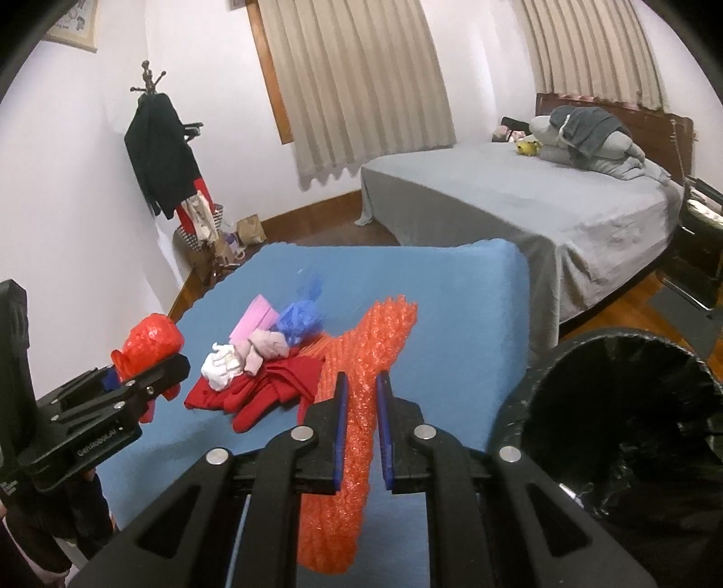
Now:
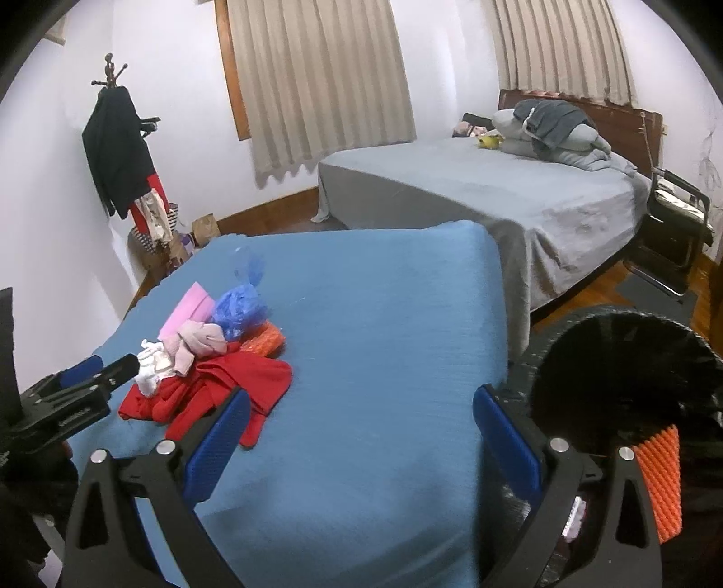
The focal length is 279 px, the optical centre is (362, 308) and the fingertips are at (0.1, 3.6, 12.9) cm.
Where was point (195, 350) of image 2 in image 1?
[264, 354]
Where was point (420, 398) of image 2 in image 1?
[448, 403]
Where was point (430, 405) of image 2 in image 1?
[455, 408]
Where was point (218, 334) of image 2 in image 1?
[282, 340]
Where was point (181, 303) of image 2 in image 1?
[248, 313]
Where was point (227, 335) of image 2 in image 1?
[289, 341]
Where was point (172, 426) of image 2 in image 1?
[239, 415]
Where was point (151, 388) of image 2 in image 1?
[222, 384]
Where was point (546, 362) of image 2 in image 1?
[549, 378]
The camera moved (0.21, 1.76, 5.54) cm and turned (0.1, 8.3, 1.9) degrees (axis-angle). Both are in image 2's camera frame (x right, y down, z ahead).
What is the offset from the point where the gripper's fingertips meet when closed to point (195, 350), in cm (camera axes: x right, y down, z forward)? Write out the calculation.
Same point in image 1: (264, 354)
Lens distortion: too large to triangulate
Depth ≈ 20.7 cm
Right of the camera ≈ -14.4 cm
Down from the camera ≈ 3.6 cm
Offset = (right, down, depth) − fingertips = (-14.4, 3.6, 20.7) − (0.1, 3.6, 12.9) = (-14.5, 0.0, 7.8) cm
Between the fingers? no
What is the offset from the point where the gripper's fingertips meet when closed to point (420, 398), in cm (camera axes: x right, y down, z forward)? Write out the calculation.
Same point in image 1: (448, 403)
Lens distortion: too large to triangulate
Depth ≈ 20.2 cm
Right of the camera ≈ 4.5 cm
Down from the camera ≈ 6.9 cm
Offset = (right, down, depth) − fingertips = (4.5, 6.9, 20.2) − (0.1, 3.6, 12.9) = (4.4, 3.3, 7.3) cm
Between the fingers? no
